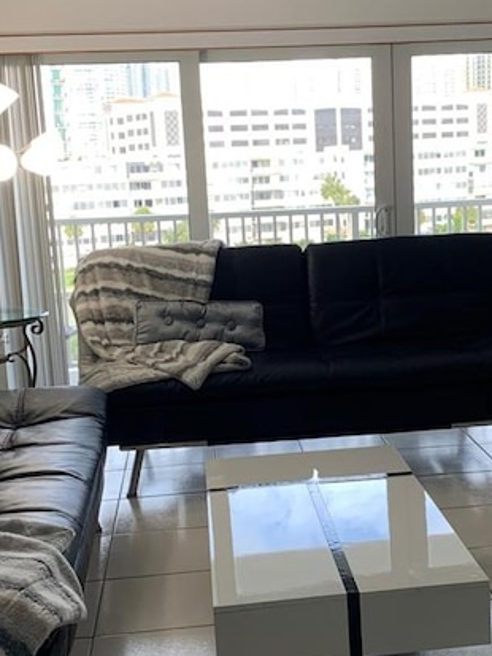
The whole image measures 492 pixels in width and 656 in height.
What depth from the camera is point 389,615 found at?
2.18m

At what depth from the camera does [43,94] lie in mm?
5018

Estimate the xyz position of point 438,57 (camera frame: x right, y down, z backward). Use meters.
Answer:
(0.97, -1.36, -5.10)

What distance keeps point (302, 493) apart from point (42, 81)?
2.92 m

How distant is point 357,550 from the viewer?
243cm

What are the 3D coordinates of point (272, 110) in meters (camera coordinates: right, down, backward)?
(0.13, -1.09, -5.10)

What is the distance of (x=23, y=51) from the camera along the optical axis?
192 inches

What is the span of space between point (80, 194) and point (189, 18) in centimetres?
101

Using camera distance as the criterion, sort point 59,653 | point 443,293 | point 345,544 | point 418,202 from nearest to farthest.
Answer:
point 59,653
point 345,544
point 443,293
point 418,202

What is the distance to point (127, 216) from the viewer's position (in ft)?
16.9

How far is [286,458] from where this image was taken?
10.8 feet

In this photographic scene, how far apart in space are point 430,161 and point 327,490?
275cm

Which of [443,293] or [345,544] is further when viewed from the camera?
[443,293]

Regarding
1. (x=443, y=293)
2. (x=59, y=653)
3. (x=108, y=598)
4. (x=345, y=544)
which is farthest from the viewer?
(x=443, y=293)

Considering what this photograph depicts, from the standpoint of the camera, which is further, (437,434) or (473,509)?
(437,434)

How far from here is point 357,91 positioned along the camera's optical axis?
5.09 meters

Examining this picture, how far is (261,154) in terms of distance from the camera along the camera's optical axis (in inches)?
202

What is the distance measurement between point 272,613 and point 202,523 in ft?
4.86

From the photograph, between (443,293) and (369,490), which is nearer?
(369,490)

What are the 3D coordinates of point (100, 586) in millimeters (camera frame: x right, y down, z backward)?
(-438, 786, -3115)

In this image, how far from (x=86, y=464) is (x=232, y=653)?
1035 mm

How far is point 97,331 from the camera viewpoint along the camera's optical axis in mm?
4242

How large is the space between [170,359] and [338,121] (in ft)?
5.78
